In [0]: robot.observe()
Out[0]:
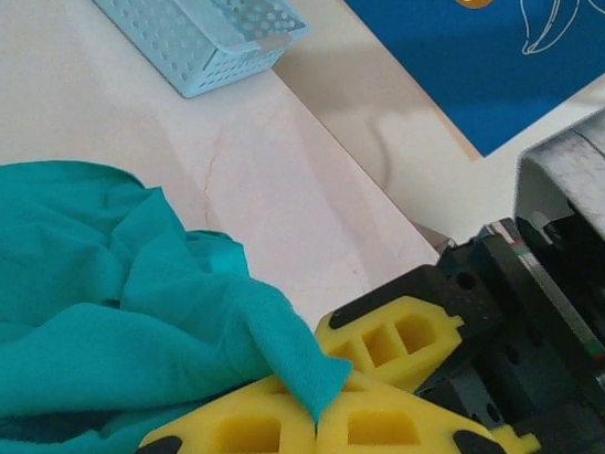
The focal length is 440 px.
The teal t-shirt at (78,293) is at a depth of 10 inches.
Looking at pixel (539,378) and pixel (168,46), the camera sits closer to pixel (539,378).
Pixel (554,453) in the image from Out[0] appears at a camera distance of 4 inches.
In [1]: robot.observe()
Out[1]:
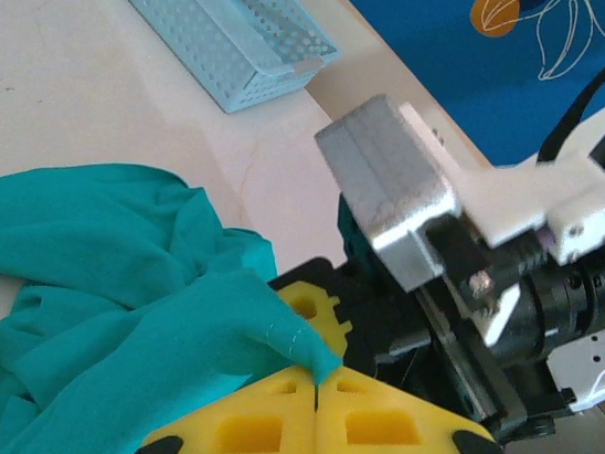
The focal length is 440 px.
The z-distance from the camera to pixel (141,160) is 17 inches.
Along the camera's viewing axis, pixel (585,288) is 6 inches out.
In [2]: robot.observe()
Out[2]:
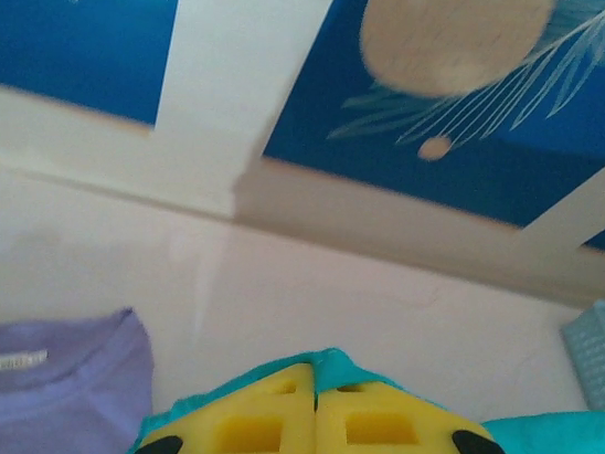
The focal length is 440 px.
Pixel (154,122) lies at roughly 19 inches from the camera.
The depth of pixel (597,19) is 15 inches.
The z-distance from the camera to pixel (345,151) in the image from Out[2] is 20 inches.
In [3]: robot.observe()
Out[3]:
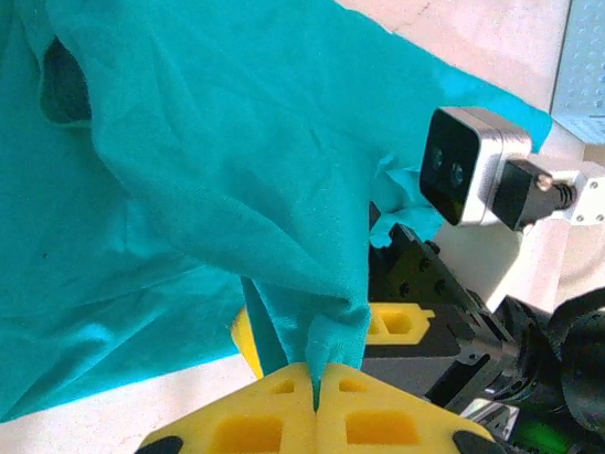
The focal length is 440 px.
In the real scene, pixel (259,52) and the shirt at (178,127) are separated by 3 inches, point to point.
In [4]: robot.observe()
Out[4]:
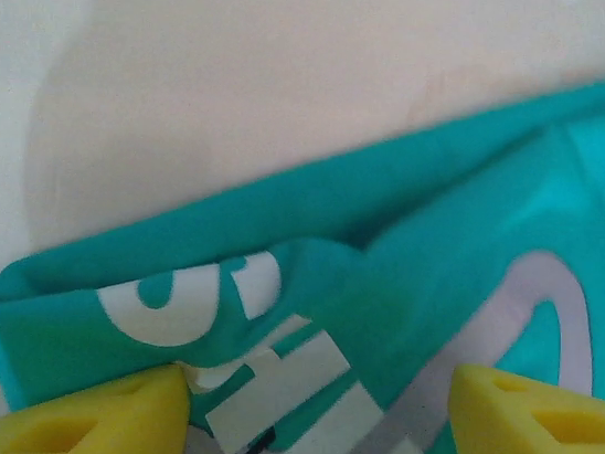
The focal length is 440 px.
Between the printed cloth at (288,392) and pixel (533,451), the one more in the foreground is pixel (533,451).
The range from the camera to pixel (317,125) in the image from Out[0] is 25 inches.
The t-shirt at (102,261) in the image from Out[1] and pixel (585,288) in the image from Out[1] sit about 11 inches from each other.
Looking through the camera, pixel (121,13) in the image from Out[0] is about 18 inches away.
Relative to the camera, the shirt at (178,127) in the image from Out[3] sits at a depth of 7 inches.
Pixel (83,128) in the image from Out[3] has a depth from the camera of 7 inches.
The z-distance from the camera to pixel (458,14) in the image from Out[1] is 23 inches.
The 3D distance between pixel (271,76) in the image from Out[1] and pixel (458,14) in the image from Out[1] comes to 11 inches.
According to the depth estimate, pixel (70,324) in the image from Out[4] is 3 inches from the camera.
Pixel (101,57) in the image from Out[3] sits 6 inches from the camera.
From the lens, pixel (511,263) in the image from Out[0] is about 5 inches away.
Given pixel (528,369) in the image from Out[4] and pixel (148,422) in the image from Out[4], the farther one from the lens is pixel (528,369) in the image from Out[4].
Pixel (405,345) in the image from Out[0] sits 5 inches from the camera.
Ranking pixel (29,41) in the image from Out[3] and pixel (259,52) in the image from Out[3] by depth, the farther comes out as pixel (259,52) in the image from Out[3].
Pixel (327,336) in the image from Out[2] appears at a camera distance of 22 inches.
